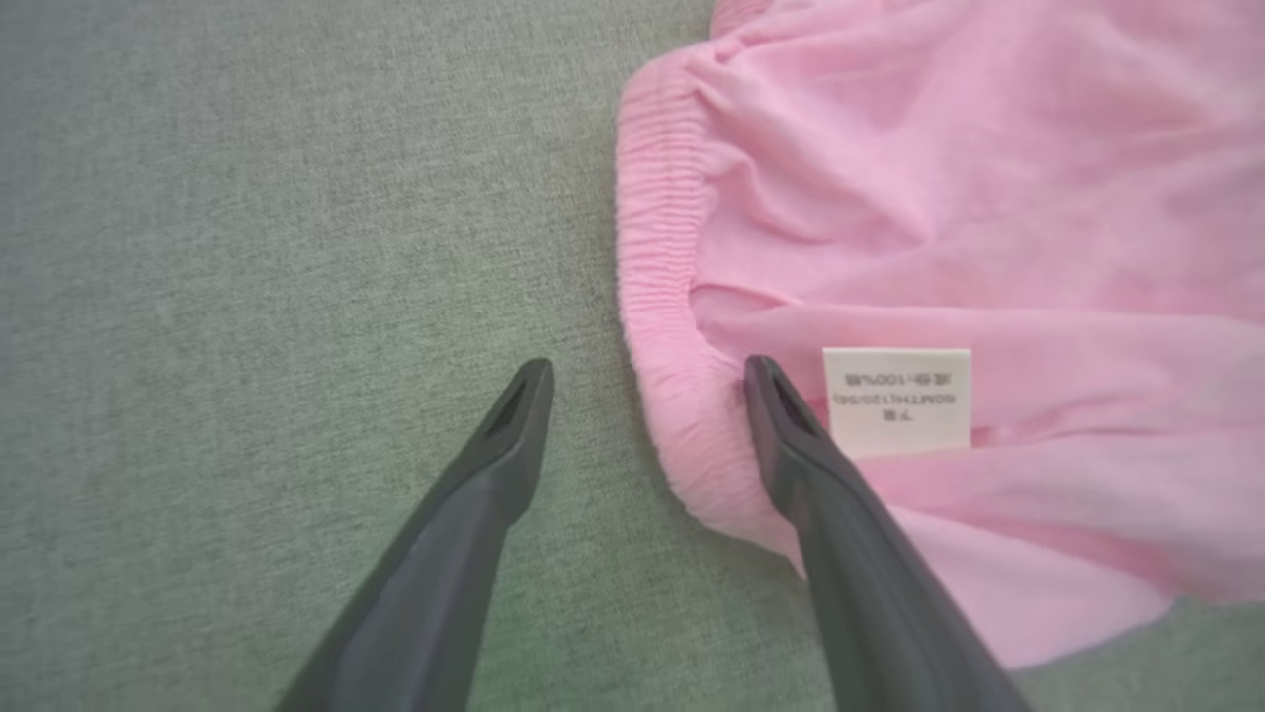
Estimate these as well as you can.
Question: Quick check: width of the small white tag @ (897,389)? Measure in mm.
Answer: 27 millimeters

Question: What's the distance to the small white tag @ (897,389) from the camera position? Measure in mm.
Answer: 95 millimeters

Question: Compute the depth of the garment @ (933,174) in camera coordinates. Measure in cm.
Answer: 12.3 centimeters

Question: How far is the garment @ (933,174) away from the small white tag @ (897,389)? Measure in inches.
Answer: 2.6 inches

